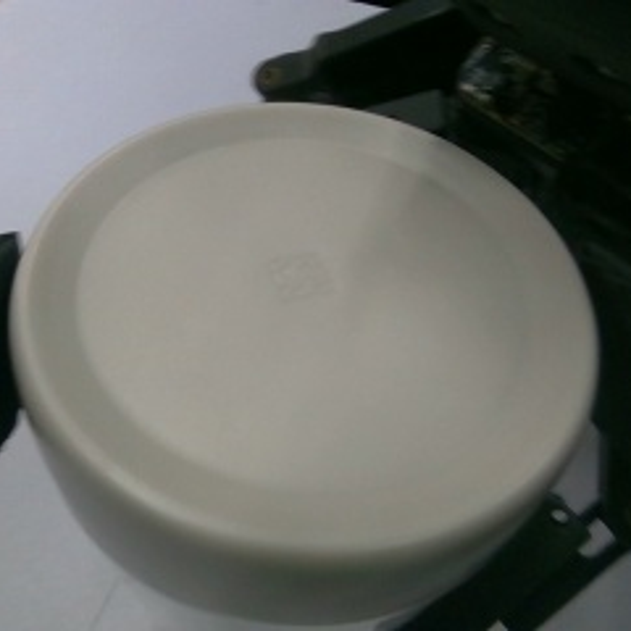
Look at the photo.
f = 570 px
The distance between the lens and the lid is 7.4 cm.
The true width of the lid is 7.5 cm.
